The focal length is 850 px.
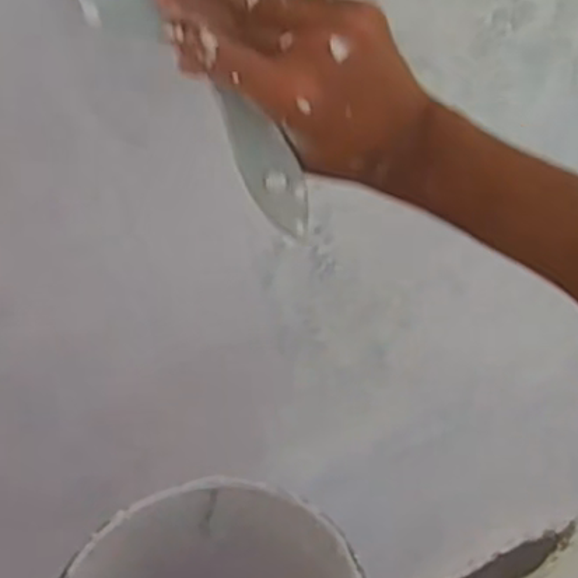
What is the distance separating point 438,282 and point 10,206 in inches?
14.02

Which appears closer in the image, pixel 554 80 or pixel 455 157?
pixel 455 157

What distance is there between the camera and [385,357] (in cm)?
80.3

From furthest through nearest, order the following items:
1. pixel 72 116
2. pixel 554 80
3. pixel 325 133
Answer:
1. pixel 554 80
2. pixel 72 116
3. pixel 325 133

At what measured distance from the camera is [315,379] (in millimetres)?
774

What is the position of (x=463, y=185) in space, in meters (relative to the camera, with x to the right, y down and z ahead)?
(0.091, -0.054, 0.434)

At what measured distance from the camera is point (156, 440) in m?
0.75

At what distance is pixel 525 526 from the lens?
1.27m

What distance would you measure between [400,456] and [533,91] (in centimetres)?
45.3

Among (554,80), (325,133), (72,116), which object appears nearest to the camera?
(325,133)

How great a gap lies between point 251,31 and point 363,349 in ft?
1.37

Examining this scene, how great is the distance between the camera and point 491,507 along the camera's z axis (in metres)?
1.18

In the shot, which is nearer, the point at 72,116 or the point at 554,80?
the point at 72,116

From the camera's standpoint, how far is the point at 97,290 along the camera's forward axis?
0.61m

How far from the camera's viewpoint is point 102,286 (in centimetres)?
61.1

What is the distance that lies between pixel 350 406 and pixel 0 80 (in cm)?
46.7

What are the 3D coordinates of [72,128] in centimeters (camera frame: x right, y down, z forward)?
(-12.1, -9.2, 51.4)

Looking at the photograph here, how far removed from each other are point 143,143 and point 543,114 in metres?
0.31

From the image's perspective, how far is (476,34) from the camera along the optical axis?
1.882 ft

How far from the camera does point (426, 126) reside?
433 mm

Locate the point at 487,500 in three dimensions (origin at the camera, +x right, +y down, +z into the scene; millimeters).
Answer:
(279, 296, 1156)

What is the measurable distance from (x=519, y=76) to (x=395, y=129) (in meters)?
0.23

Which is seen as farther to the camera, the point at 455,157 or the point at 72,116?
the point at 72,116
